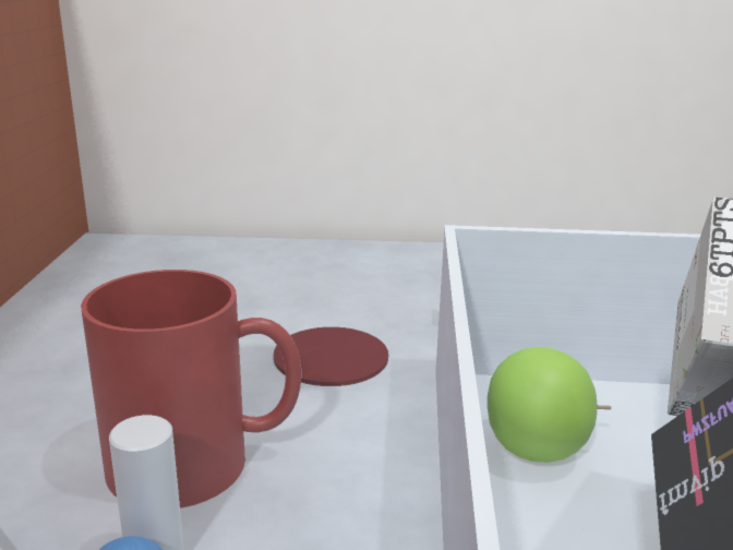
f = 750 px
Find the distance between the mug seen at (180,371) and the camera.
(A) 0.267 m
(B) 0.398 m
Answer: (B)
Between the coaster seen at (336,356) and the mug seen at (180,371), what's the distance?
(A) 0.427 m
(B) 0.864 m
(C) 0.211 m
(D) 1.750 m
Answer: (C)
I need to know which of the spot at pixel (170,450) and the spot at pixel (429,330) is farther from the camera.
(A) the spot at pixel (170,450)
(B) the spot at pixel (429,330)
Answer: (B)
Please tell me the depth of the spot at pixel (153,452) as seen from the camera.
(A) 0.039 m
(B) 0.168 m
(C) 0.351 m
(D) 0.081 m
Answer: (C)
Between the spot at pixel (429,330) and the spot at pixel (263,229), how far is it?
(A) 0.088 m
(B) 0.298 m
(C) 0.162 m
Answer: (B)
